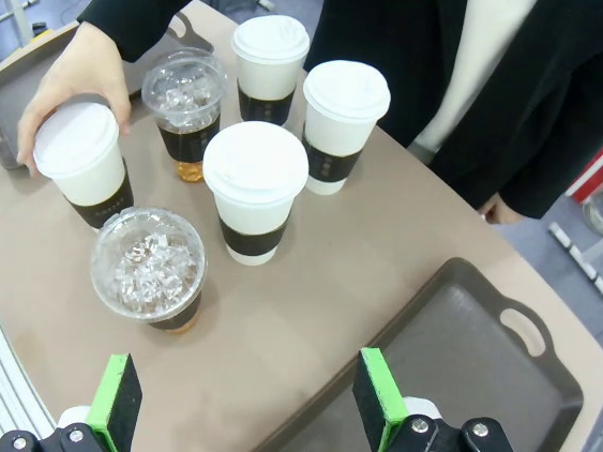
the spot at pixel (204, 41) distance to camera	604 millimetres
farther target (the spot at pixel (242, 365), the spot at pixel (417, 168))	the spot at pixel (417, 168)
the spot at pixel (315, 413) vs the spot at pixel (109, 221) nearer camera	the spot at pixel (109, 221)
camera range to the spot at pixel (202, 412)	359 millimetres
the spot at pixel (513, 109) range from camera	408 millimetres
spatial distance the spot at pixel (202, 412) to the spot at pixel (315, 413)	117 millimetres
